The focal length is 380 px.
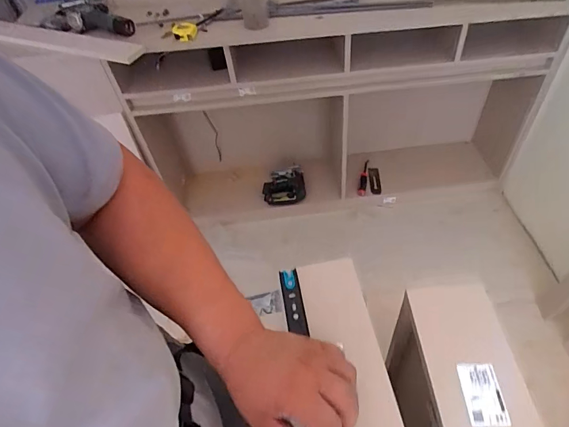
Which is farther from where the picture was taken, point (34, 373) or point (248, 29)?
point (248, 29)

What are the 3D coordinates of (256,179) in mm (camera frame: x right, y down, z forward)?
(-132, -167, 1851)

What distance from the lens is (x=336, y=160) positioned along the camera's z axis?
1733 mm

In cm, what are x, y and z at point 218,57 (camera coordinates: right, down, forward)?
(-23.3, -55.3, 133.1)

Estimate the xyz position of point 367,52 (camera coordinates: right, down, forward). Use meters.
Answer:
(0.283, -0.548, 1.237)

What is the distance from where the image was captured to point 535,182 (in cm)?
169.3

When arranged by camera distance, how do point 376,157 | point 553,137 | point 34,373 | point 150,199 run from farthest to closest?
point 376,157 > point 553,137 > point 150,199 > point 34,373

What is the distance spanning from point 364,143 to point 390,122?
25.1 cm

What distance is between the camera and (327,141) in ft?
5.55

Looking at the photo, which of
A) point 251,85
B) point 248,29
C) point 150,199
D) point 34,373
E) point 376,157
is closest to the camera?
point 34,373

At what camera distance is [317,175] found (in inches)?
71.20

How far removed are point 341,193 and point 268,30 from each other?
33.53 inches

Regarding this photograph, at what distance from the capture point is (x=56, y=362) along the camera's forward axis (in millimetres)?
248

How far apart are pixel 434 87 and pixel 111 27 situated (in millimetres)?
1139

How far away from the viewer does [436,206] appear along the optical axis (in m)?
1.75

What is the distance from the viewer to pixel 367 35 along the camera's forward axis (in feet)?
3.87

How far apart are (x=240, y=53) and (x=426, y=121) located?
2.825ft

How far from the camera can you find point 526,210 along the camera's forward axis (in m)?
1.72

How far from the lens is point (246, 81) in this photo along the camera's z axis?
1.35 metres

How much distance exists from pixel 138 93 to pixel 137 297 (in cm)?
111.4

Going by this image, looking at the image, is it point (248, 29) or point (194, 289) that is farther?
point (248, 29)

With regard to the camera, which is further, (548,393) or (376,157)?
(376,157)

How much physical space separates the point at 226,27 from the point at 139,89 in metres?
0.39
